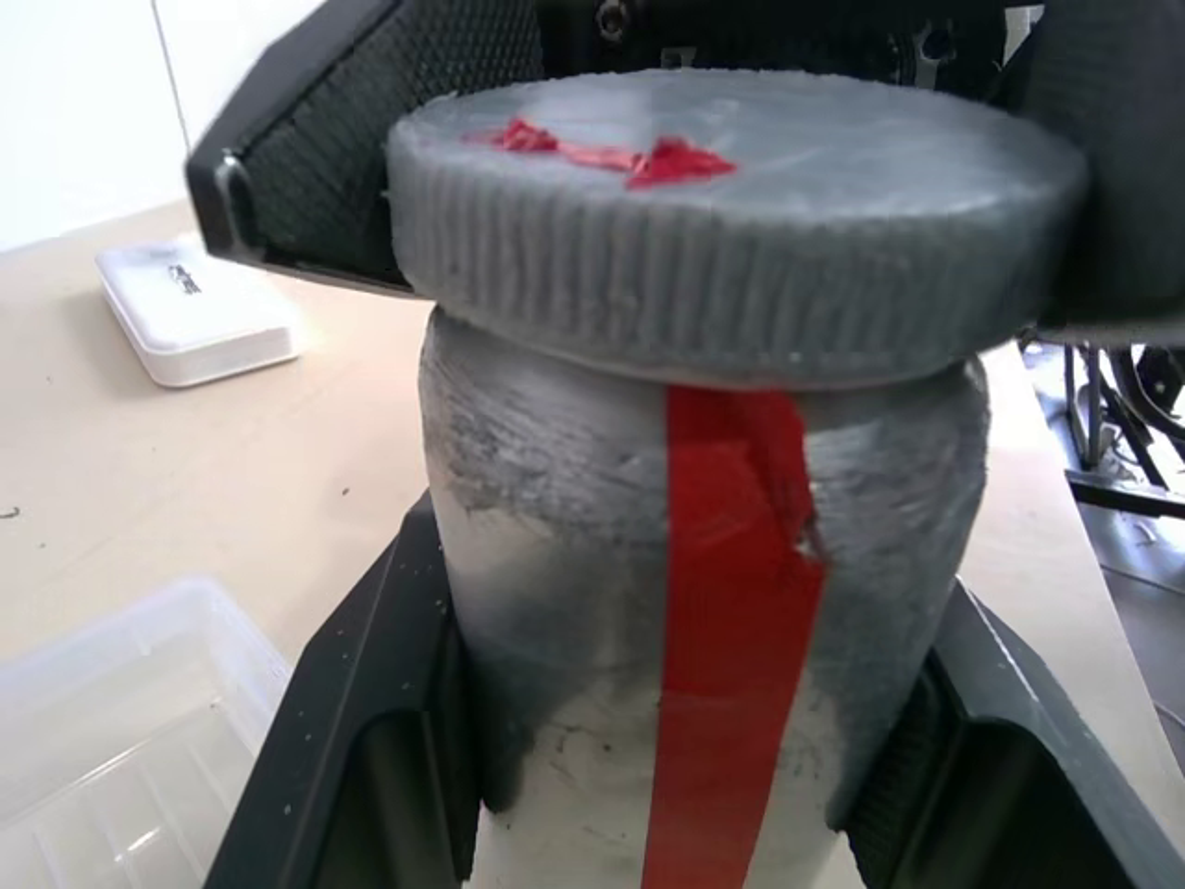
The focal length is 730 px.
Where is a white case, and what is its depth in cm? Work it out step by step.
Location: (204, 319)
Edge pixels: (123, 325), (273, 286)
Span in pixels = sqrt((273 - 123)**2 + (325 - 286)**2) = 155 px
Physical span ~ 8.6 cm
Depth = focal length * physical span / span in pixels = 730 * 8.6 / 155 = 40.5 cm
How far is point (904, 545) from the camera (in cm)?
5.5
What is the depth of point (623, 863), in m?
0.07
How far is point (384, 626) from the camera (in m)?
0.07
